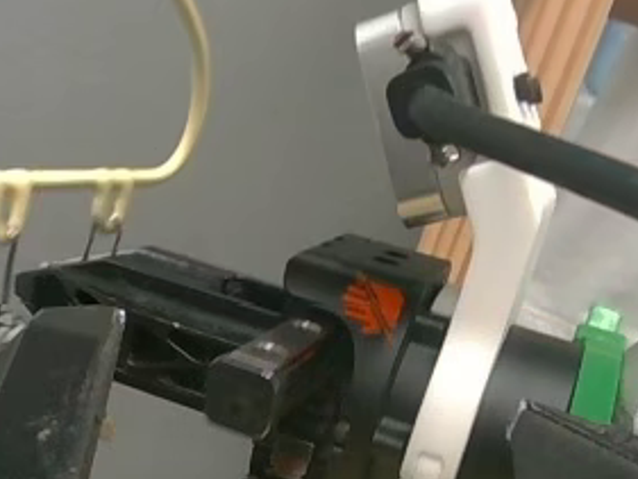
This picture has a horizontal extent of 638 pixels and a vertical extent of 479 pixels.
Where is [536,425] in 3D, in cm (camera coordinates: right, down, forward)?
(2.5, 2.1, 10.0)

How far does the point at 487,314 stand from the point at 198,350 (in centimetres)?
5.0

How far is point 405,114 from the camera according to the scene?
0.15 meters

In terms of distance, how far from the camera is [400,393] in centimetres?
15.3

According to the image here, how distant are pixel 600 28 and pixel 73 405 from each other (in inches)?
13.96

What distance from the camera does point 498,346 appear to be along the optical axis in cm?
15.1

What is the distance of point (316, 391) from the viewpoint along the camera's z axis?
153mm

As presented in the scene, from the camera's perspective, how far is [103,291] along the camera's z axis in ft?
0.53

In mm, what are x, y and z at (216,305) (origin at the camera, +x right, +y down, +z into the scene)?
(-18, 12, 158)

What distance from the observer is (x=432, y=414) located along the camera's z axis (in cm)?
14.9

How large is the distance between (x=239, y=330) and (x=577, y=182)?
2.39 inches

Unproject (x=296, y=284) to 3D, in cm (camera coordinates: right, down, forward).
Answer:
(-0.4, 0.9, 16.0)

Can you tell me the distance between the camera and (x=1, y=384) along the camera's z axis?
0.07 m

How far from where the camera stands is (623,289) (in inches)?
25.54

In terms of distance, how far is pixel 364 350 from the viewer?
154 millimetres

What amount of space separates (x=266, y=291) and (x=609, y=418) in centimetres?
6.4
